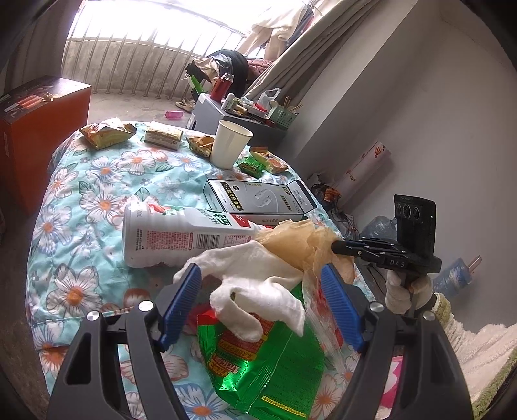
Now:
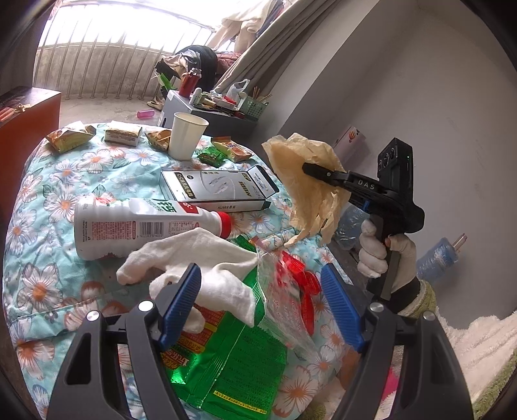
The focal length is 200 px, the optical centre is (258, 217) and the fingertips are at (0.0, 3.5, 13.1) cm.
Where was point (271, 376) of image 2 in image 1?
[311, 383]
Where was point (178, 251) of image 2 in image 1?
[235, 262]
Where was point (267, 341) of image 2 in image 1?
[309, 350]
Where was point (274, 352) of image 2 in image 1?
[315, 360]
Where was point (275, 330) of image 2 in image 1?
[316, 340]
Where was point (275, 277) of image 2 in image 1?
[317, 291]
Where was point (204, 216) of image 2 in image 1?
[255, 230]
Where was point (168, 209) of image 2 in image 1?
[223, 222]
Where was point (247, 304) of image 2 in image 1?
[299, 315]
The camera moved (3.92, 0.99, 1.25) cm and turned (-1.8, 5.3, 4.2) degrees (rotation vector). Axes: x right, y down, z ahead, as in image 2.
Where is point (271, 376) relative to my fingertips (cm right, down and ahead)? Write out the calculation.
Match in image 1: (311, 383)
Lens distortion: too large to triangulate
Estimated depth ≈ 14.2 cm
Right of the camera ≈ 1.2 cm
Down from the camera ≈ 14.9 cm
Offset = (right, down, depth) − fingertips = (1.2, 14.9, 14.2) − (0.0, 3.5, 13.1) = (1.2, 11.4, 1.1) cm
Between the fingers? no
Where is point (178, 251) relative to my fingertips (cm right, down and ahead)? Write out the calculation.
Match in image 1: (235, 262)
Lens distortion: too large to triangulate
Estimated depth ≈ 18.4 cm
Right of the camera ≈ -7.9 cm
Down from the camera ≈ 3.3 cm
Offset = (right, down, depth) − fingertips = (-7.9, 3.3, 18.4) − (0.0, 3.5, 13.1) = (-7.9, -0.2, 5.3) cm
Between the fingers? no
